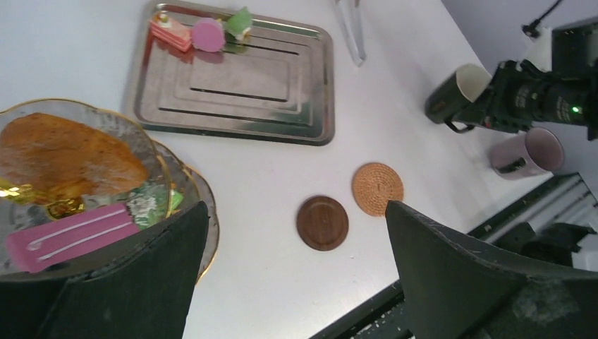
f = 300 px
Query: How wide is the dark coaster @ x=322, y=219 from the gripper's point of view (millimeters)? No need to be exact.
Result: About 88 millimetres
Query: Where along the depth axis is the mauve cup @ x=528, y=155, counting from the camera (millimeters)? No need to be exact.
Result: About 539 millimetres
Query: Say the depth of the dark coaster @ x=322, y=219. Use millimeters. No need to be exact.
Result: About 508 millimetres
